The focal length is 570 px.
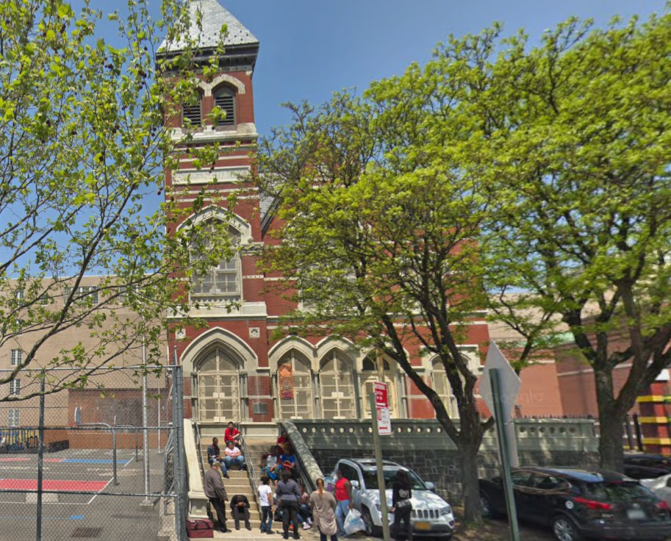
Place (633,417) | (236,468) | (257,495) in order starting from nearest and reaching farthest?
(257,495) < (236,468) < (633,417)

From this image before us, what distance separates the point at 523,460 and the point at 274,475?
33.7 feet

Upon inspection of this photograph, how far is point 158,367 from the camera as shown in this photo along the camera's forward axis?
29.7 feet

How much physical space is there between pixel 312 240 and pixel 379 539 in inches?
294

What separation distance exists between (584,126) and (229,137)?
57.0ft

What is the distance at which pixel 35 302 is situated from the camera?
29.2 ft

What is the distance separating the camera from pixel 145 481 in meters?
13.1

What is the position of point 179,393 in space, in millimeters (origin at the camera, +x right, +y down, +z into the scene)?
(-2527, 1995, 9219)

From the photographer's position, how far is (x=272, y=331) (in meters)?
24.7

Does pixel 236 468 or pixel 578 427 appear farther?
pixel 578 427

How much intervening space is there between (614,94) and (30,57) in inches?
455

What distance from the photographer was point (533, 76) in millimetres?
14852

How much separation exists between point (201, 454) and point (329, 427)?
478 cm

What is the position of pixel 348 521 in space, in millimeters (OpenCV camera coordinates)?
(295, 5783, 13102)

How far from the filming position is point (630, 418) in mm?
32812

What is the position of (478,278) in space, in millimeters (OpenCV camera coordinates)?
(3623, 191, 14367)

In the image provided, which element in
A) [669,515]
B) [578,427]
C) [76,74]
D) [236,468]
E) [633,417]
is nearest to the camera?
[76,74]

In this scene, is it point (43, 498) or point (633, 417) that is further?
point (633, 417)

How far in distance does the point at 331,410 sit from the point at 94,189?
1854 cm

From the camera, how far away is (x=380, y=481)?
851 centimetres

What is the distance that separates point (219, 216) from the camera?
24109mm

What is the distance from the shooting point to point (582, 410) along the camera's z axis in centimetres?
3891
